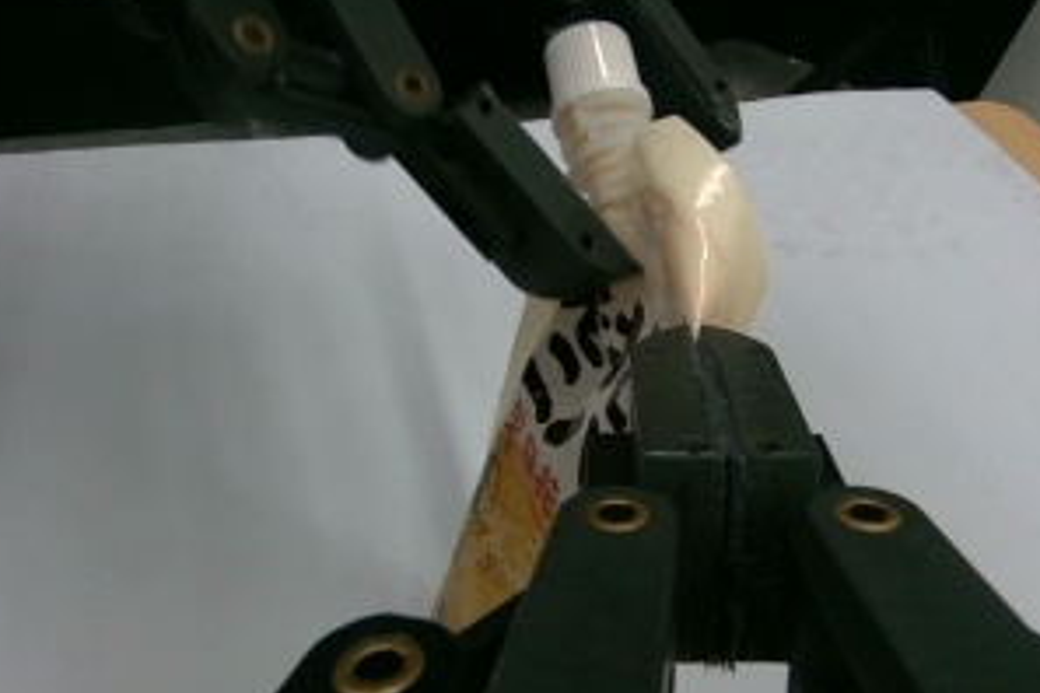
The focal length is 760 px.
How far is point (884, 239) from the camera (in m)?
0.37
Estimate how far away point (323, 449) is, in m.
0.25
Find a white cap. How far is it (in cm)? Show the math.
Location: (586, 54)
Edge pixels: (546, 68), (633, 54)
Size in pixels = sqrt((633 - 546)**2 + (68 - 54)**2) = 88 px
True size ~ 1.5 cm
Depth = focal length * true size / size in pixels = 760 * 1.5 / 88 = 13.0 cm
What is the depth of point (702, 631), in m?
0.08
